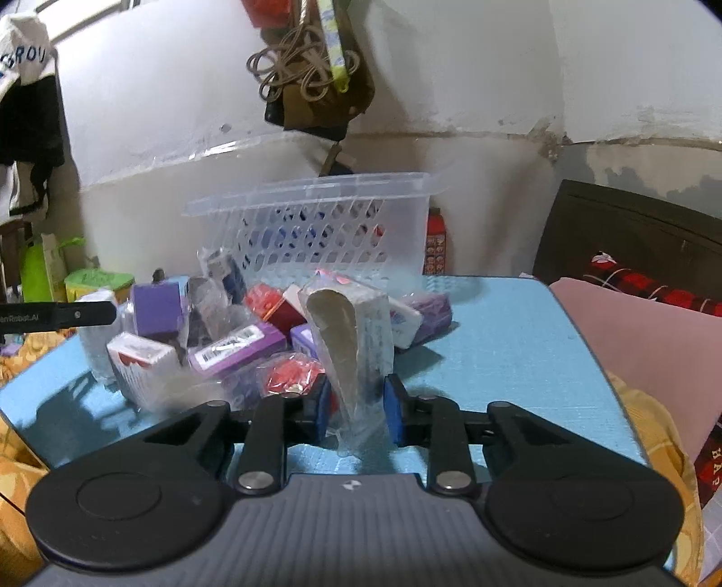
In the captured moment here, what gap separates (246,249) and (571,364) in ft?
1.079

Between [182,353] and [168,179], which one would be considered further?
[168,179]

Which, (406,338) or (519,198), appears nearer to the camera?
(406,338)

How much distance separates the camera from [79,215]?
91.6 centimetres

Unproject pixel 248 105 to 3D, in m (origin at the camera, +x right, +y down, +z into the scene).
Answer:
(-0.342, -0.612, 0.887)

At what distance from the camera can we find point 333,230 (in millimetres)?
309

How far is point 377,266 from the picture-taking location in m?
0.318

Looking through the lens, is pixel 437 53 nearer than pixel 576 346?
No

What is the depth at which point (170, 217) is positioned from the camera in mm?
986

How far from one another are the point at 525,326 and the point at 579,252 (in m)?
0.859

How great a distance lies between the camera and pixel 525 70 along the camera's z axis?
0.894 meters

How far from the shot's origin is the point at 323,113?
0.734 meters

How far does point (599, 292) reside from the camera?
2.133 ft

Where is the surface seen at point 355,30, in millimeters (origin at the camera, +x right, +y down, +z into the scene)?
(-6, -872, 821)

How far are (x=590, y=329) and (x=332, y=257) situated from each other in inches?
24.29

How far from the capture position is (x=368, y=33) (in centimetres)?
83.0

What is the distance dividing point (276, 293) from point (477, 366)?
0.160 meters

